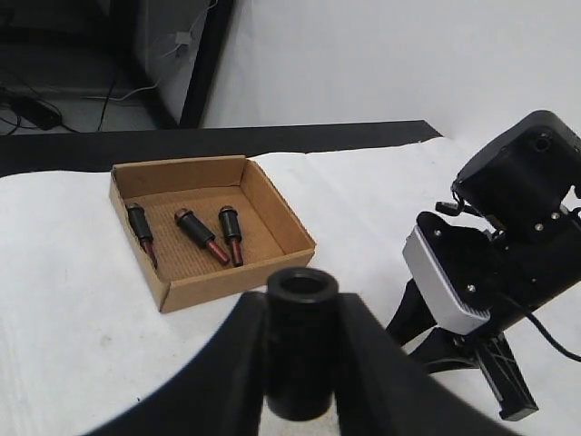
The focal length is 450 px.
**Question:** Is the black sleeve at [301, 349] more distant from the camera than 4.5 cm?
**Answer:** yep

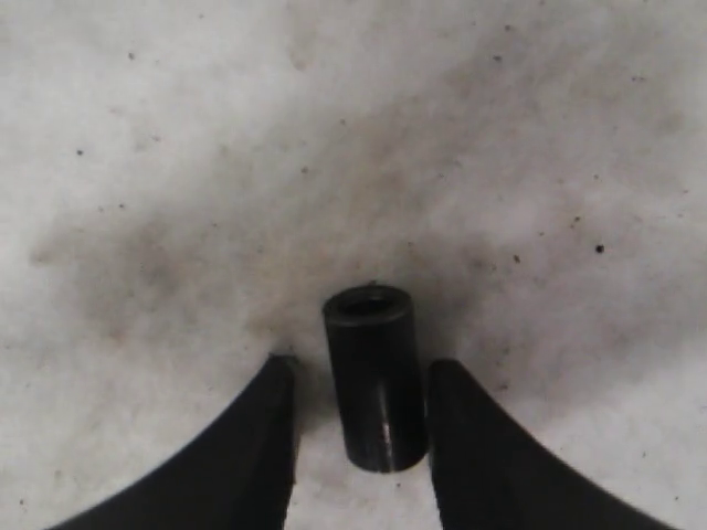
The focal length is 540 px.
**Question:** Is the spot at [536, 91] more distant from the camera than 20 cm?
**Answer:** nope

